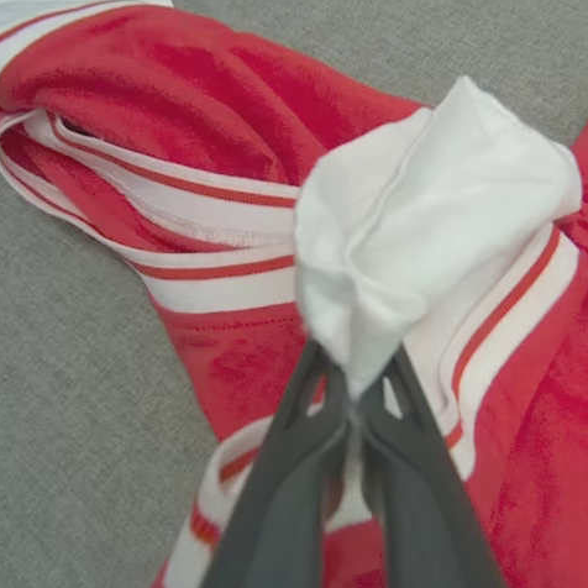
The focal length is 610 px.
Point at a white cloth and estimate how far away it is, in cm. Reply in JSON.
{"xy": [428, 199], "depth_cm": 12.0}
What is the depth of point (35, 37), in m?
0.207
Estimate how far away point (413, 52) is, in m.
0.255
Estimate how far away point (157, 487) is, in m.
0.189
